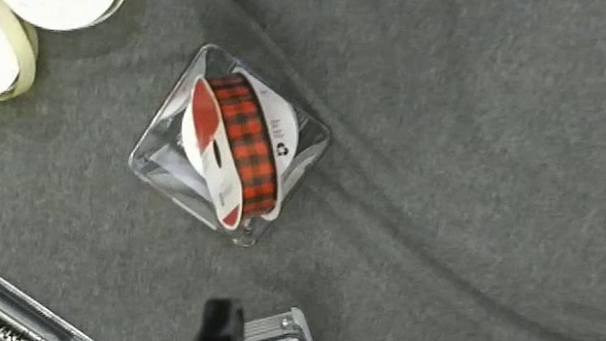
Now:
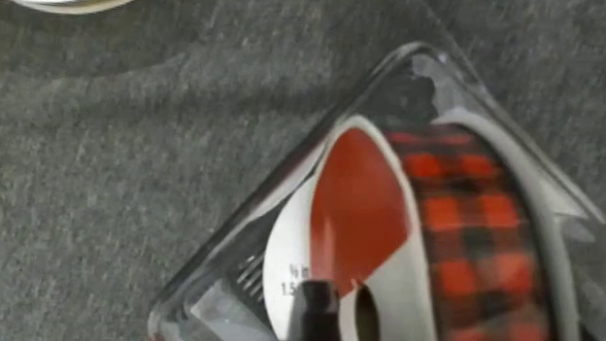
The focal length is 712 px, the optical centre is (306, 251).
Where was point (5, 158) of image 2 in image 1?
[62, 100]
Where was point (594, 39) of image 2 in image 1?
[323, 8]
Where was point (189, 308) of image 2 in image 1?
[149, 157]
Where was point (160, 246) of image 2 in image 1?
[139, 132]
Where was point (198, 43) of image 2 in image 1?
[140, 33]
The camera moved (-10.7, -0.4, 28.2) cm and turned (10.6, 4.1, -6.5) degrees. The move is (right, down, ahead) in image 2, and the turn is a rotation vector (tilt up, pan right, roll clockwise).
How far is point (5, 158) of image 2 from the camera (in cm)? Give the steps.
Match in image 1: (62, 100)
Lens distortion: small
With the camera's turn undone = (62, 100) rotated by (-10.6, -4.1, 6.5) degrees = (22, 202)
Shift in y = 202 - 158 = 44 px
Pixels from centre = 202 - 251 = -49 px
Depth = (focal length * move down - pixels from centre * move ahead) / shift = (712 * (-0.4) - (-49) * 28.2) / 44 = (-284.8 - (-1381.8)) / 44 = 1097 / 44 = 24.9 cm
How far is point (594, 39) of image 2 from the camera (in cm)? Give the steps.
Match in image 1: (323, 8)
Lens distortion: small
With the camera's turn undone = (323, 8) rotated by (-10.6, -4.1, 6.5) degrees = (291, 148)
Shift in x = 291 - 594 = -303 px
Pixels from centre = 291 - 306 = -15 px
Depth = (focal length * move right - pixels from centre * move ahead) / shift = (712 * (-10.7) - (-15) * 28.2) / (-303) = (-7618.4 - (-423)) / (-303) = -7195.4 / (-303) = 23.7 cm
